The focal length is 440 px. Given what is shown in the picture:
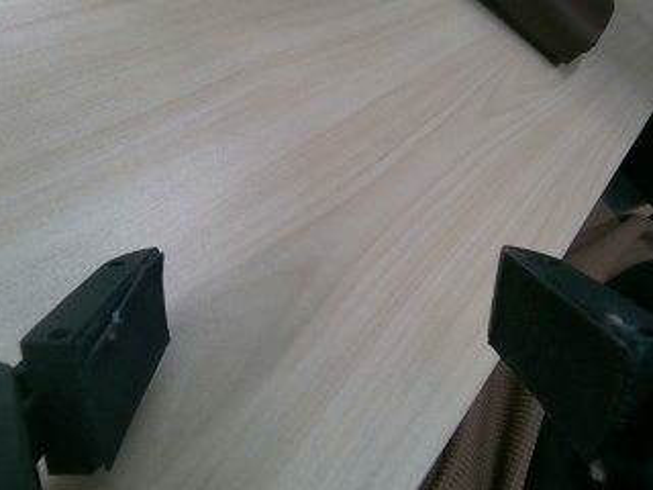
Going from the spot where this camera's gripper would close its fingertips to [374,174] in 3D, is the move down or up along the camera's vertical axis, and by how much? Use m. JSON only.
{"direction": "up", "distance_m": 0.036}

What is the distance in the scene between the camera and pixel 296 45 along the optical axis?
0.190 metres

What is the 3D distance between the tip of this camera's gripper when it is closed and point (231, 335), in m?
0.036

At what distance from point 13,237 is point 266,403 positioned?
8.3cm

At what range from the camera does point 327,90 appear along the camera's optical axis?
0.188m

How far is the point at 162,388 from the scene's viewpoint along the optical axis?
0.114 meters

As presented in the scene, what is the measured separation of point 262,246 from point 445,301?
0.074 m

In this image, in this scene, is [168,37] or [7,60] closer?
[7,60]

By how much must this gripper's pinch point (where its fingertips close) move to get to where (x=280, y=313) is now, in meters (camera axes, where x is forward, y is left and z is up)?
(0.024, 0.014, -0.014)

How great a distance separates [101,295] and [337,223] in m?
0.101

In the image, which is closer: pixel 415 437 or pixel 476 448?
pixel 415 437

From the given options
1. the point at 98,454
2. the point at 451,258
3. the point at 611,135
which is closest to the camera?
the point at 98,454

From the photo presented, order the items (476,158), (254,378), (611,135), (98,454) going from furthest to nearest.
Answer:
(611,135)
(476,158)
(254,378)
(98,454)

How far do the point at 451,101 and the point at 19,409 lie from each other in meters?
0.220

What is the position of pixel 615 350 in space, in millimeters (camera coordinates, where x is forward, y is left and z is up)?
(68, -42, -15)

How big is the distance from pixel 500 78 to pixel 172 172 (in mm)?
199

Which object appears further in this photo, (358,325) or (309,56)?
(309,56)

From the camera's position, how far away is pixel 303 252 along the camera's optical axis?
150 mm

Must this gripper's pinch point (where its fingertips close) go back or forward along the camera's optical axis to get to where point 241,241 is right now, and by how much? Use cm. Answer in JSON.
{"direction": "forward", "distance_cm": 2.8}

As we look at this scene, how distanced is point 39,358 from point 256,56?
15.0 centimetres

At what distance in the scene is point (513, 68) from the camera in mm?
265

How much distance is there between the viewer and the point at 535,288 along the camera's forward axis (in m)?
0.086

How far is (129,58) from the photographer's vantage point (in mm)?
149

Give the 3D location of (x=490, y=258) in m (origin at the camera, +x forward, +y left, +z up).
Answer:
(0.191, -0.068, -0.006)

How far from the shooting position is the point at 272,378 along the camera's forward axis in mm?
129

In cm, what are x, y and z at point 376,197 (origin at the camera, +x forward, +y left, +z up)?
(17.6, -1.9, 1.9)

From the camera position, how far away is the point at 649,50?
0.376m
